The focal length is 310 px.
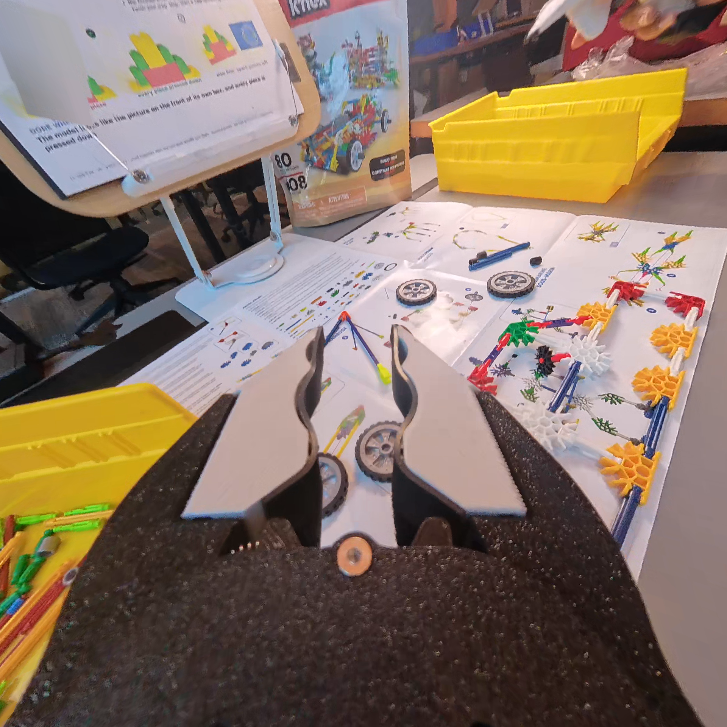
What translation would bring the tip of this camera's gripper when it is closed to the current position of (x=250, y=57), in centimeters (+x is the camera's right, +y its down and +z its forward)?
(-12.8, -33.0, 19.0)

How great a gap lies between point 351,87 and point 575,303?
44.1 centimetres

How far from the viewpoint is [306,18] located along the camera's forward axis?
39.9 cm

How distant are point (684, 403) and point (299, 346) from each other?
25.8cm

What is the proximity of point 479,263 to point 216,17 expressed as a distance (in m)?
0.38

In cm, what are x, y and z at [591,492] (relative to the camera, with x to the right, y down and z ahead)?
(13.4, 7.6, 17.9)

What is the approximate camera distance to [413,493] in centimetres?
7.2

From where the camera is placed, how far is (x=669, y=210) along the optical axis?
369 mm

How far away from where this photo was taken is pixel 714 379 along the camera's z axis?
0.21m

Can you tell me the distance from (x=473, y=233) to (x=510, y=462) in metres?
0.42

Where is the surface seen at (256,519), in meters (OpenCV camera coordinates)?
(-0.022, 0.032, 0.063)

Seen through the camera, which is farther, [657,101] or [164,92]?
[657,101]

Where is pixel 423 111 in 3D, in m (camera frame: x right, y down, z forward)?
(0.545, -2.272, 2.754)

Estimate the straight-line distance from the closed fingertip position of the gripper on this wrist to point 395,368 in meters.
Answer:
0.04

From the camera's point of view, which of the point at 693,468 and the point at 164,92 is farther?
the point at 164,92

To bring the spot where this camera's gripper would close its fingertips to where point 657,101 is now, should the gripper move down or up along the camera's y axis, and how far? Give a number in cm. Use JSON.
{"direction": "up", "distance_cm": 36.9}

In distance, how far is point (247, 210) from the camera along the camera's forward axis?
96.80 inches

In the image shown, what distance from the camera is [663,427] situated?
0.20 m

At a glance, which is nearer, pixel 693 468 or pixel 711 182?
pixel 693 468

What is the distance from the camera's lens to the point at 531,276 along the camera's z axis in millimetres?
320

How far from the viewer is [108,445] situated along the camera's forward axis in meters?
0.19

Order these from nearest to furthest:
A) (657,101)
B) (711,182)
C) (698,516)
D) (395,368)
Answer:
(395,368) < (698,516) < (711,182) < (657,101)

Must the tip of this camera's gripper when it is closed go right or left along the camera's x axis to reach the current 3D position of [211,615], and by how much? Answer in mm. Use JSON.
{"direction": "left", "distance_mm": 23}

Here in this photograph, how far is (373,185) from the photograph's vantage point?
52.6cm

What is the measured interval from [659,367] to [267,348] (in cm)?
33.6

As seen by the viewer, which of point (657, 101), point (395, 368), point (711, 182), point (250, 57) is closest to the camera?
point (395, 368)

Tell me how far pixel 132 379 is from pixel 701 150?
89.4 cm
